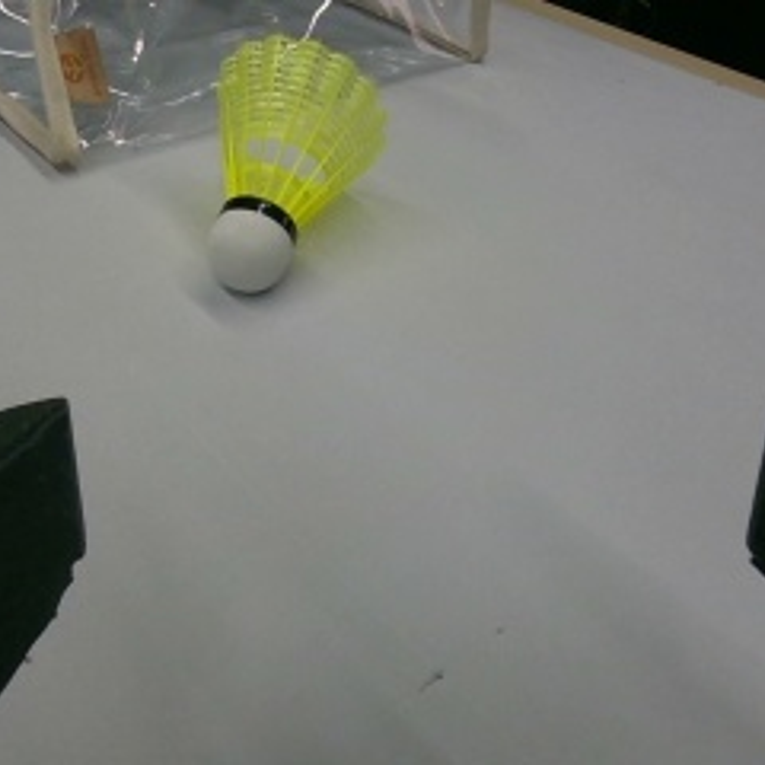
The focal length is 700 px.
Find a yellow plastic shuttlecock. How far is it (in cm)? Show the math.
Pixel: (304, 116)
Edges: (295, 246), (304, 42)
Size in pixels = sqrt((304 - 295)^2 + (246 - 42)^2) = 204 px
Actual size: about 6.8 cm
Depth = focal length * actual size / size in pixels = 700 * 6.8 / 204 = 23.3 cm
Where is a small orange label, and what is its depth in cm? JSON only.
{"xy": [78, 46], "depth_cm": 28.1}
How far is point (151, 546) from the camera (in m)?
0.160
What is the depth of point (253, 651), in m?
0.145
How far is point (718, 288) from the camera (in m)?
0.252
